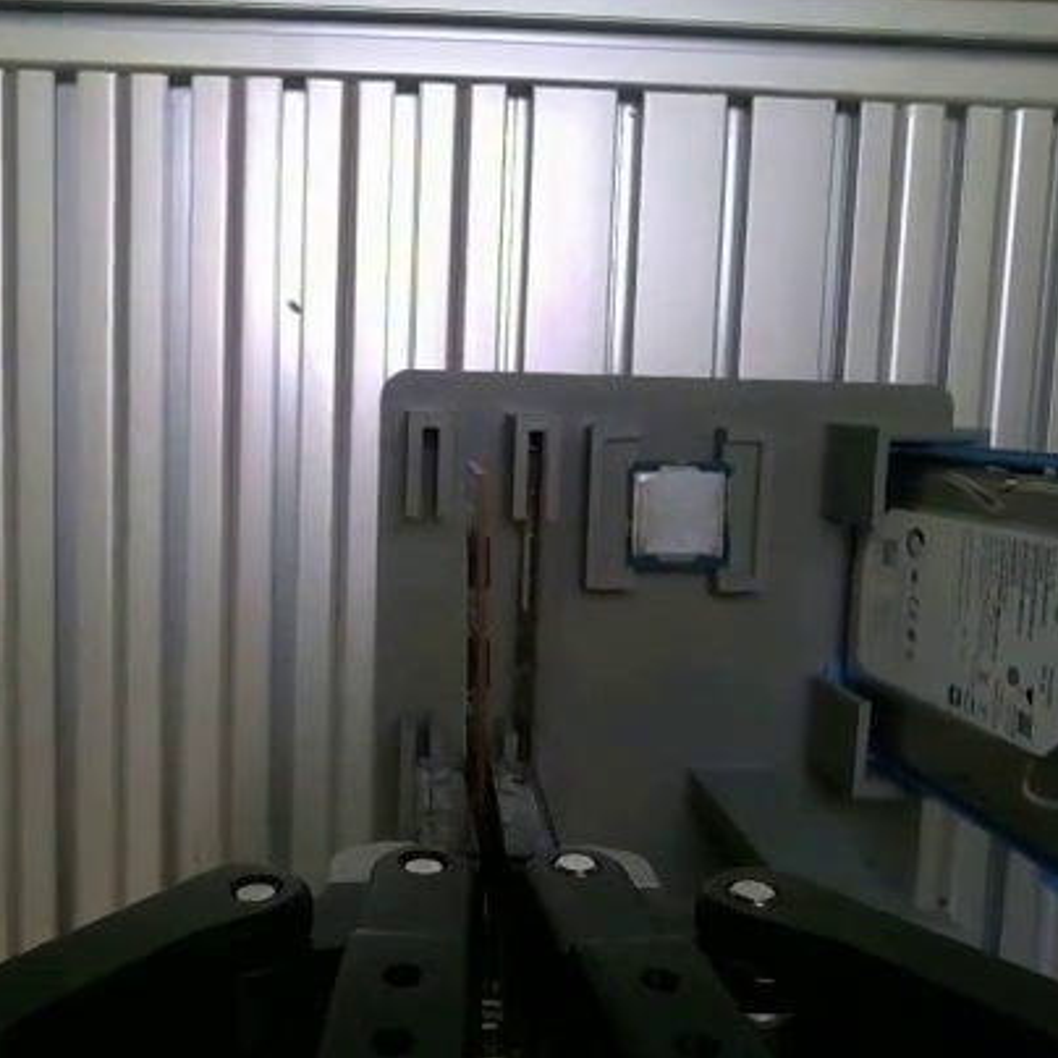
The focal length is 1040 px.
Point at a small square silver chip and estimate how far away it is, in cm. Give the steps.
Pixel: (679, 514)
Edge pixels: (678, 464), (678, 564)
Size in pixels = 564 − 464 = 100 px
Physical size ≈ 3.5 cm
Depth = focal length × physical size ÷ size in pixels = 1040 × 3.5 ÷ 100 = 36.4 cm
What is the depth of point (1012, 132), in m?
0.37
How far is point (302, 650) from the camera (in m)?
0.38
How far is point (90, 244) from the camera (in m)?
0.36
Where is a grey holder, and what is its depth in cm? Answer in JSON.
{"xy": [608, 705], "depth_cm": 37.6}
